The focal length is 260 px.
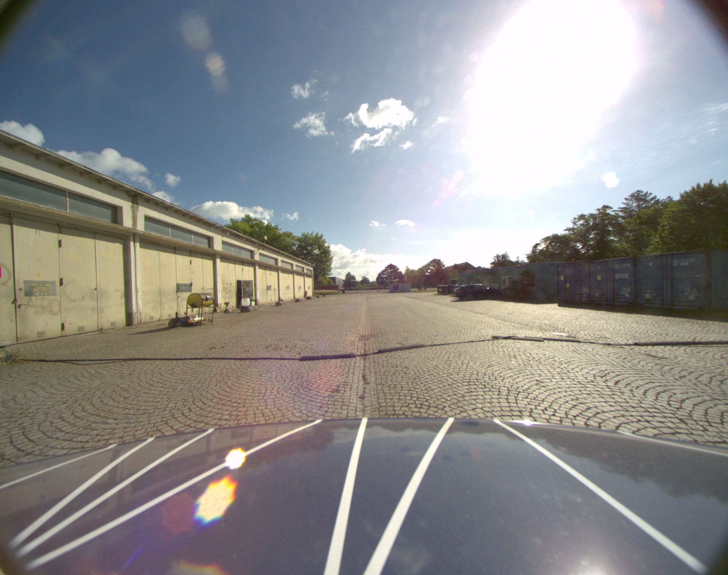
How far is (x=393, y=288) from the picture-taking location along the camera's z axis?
72298mm

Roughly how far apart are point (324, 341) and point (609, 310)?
14.4m

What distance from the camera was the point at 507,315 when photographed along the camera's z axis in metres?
13.3

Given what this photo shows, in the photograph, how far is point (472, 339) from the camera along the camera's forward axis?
7751 mm

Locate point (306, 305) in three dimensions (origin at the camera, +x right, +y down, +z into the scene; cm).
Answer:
(-522, 138, 2281)

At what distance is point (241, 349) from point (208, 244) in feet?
39.6

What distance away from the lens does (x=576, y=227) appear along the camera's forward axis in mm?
42962

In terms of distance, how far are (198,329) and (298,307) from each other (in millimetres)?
11247

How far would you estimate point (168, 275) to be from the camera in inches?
496

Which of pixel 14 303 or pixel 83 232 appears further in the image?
pixel 83 232

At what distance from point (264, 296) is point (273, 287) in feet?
8.90

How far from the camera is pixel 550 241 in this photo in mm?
45538

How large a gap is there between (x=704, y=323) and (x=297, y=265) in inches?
1387

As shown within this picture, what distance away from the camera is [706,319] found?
31.2 feet

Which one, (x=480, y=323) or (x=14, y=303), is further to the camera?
(x=480, y=323)

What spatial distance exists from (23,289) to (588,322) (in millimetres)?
18857

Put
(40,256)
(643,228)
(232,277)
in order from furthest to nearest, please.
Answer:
1. (643,228)
2. (232,277)
3. (40,256)

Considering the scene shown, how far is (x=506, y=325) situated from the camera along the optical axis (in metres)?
10.6

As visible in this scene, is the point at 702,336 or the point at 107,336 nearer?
the point at 702,336

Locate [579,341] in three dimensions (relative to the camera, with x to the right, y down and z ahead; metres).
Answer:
(6.26, 1.49, 7.48)

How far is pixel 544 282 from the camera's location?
20.1m

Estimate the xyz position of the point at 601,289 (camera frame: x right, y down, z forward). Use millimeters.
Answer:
(13453, -68, 14558)

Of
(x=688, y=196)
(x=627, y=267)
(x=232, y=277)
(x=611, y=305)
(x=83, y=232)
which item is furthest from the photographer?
(x=688, y=196)
